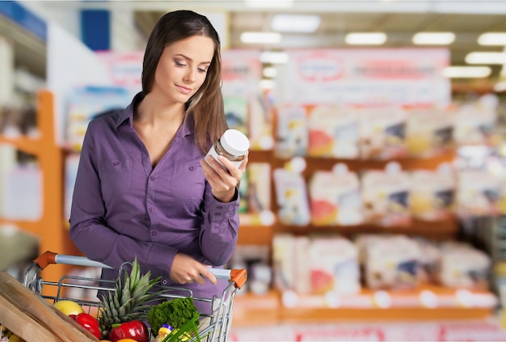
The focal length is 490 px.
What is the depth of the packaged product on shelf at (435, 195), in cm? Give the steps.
Endpoints: (441, 164), (441, 218)
Physical size ≈ 34.1 cm
Apparent size = 218 - 164 = 54 px
Depth = focal length * physical size / apparent size = 490 * 34.1 / 54 = 309.4 cm
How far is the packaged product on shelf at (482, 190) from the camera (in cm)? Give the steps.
Endpoints: (479, 169), (479, 215)
Physical size ≈ 28.5 cm
Apparent size = 215 - 169 = 46 px
Depth = focal length * physical size / apparent size = 490 * 28.5 / 46 = 303.6 cm
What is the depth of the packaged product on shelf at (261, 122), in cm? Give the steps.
Endpoints: (258, 95), (262, 149)
Physical size ≈ 33.1 cm
Apparent size = sqrt((262 - 258)^2 + (149 - 95)^2) = 54 px
Depth = focal length * physical size / apparent size = 490 * 33.1 / 54 = 300.4 cm
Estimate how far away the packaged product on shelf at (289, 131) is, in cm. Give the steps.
Endpoints: (289, 105), (289, 157)
Physical size ≈ 31.6 cm
Apparent size = 157 - 105 = 52 px
Depth = focal length * physical size / apparent size = 490 * 31.6 / 52 = 297.8 cm
